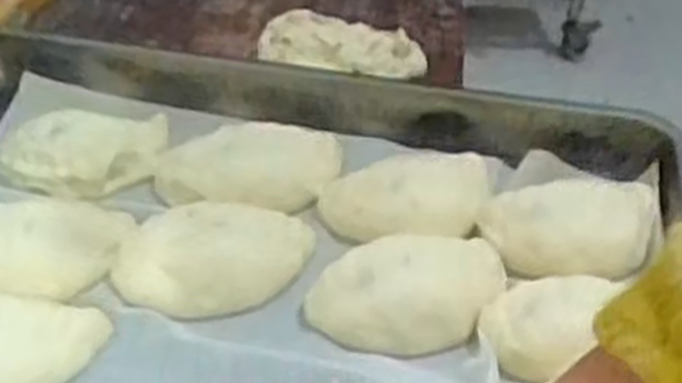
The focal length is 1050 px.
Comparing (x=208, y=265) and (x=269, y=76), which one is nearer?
(x=208, y=265)

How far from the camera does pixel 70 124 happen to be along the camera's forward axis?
73.9 cm

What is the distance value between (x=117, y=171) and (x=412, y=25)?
348 mm

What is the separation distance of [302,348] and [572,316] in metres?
0.171

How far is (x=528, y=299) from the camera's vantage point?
673mm

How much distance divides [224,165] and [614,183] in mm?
291

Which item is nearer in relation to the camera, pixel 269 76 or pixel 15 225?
pixel 15 225

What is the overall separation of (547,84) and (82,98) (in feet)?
5.520

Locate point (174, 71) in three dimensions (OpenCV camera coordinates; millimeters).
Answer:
(-129, -93, 813)

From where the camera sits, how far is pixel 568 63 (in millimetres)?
2391

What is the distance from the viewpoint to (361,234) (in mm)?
742

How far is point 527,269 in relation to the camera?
72.8cm

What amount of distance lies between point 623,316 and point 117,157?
1.609ft

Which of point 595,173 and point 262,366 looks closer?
point 262,366

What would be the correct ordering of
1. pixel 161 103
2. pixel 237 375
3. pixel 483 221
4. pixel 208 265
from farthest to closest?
pixel 161 103
pixel 483 221
pixel 208 265
pixel 237 375

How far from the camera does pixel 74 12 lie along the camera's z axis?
0.944 m

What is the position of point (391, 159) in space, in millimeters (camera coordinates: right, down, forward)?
(36, -23, 761)

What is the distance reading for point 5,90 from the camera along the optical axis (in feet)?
2.699

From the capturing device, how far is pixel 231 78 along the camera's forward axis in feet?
2.669

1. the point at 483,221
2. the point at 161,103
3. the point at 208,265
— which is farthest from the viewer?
the point at 161,103

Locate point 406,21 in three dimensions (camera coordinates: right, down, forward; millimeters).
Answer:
(60, -156, 976)

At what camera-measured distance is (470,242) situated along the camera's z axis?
0.718m

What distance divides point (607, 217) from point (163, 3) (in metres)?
0.441
